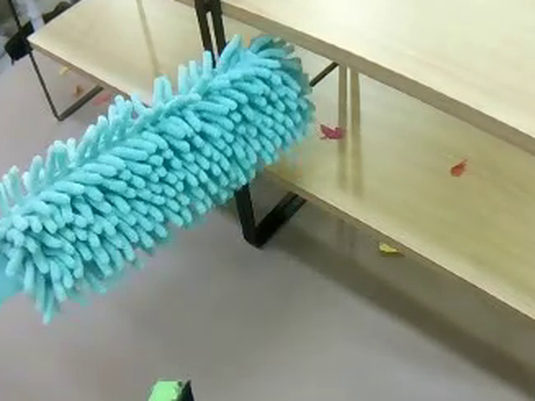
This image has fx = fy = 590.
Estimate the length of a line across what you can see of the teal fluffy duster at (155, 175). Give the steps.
True size ≈ 10.3 cm
Edge pixels: (110, 108), (189, 225)
Size in pixels = √((189 − 110)² + (225 − 108)²) = 141 px
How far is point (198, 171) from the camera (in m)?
0.420
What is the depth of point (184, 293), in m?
0.673
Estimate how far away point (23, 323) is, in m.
0.644
